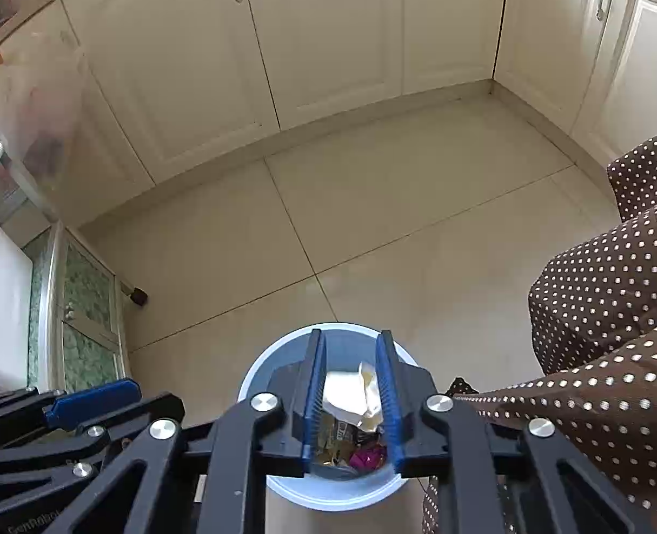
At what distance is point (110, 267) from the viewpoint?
69.9 cm

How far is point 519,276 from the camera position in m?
0.714

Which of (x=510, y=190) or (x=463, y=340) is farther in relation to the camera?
(x=510, y=190)

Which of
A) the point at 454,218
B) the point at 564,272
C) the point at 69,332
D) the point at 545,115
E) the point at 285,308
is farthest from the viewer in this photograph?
the point at 545,115

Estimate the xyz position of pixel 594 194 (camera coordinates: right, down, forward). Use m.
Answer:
(0.853, -0.230, 0.806)

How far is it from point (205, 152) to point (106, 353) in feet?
2.117

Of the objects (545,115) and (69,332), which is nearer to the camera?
(69,332)

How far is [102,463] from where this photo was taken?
7.6cm

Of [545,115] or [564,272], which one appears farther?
[545,115]

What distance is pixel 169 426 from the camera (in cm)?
6.7

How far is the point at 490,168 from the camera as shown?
2.965ft

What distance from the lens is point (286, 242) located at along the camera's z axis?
851mm

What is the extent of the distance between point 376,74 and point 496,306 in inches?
30.18

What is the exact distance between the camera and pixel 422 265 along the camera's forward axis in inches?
30.21

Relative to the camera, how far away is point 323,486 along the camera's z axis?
41.6cm

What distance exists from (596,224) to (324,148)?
894mm

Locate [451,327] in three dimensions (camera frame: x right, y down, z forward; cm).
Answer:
(26.4, 13.3, 68.0)

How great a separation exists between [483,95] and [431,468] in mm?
1427

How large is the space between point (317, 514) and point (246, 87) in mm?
1025

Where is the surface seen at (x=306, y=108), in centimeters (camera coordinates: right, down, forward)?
(-7.1, -48.2, 93.5)

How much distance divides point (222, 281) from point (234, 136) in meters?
0.438

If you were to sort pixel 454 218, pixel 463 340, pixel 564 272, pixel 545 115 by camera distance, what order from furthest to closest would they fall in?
pixel 545 115, pixel 454 218, pixel 463 340, pixel 564 272

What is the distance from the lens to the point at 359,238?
2.720 ft
